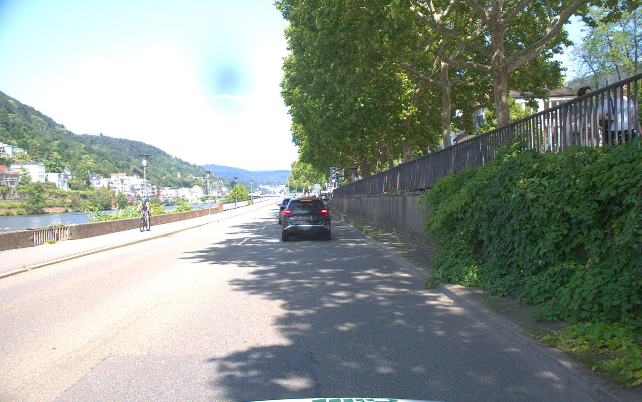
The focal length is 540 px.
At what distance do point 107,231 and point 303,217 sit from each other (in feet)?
41.0

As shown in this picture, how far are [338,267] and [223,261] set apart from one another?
3.29m

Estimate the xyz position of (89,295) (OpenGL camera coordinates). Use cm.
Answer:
(-401, -158, -914)

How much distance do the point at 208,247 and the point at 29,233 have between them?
21.7ft

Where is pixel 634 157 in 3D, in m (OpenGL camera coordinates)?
(3.02, 0.37, -5.30)

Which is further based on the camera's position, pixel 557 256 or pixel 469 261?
pixel 469 261

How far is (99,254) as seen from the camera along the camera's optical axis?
686 inches

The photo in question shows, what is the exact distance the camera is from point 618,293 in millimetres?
5405

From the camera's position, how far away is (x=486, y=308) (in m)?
6.86

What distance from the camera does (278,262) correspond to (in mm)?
13057

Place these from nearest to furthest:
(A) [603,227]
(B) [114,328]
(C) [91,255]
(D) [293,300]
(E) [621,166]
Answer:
(E) [621,166]
(A) [603,227]
(B) [114,328]
(D) [293,300]
(C) [91,255]

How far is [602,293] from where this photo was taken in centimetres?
574

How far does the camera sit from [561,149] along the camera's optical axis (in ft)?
25.0

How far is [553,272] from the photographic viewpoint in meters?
6.80

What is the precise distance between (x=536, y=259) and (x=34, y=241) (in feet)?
59.1

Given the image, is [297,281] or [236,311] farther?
[297,281]

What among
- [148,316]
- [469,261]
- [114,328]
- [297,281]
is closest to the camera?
[114,328]

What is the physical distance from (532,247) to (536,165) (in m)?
1.04

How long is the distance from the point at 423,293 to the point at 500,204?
1803mm

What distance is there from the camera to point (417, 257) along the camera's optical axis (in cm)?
1260

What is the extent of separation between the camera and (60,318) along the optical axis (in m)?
7.33

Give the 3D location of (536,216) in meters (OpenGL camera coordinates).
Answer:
(2.70, -0.23, -6.93)

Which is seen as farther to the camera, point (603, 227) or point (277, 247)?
point (277, 247)
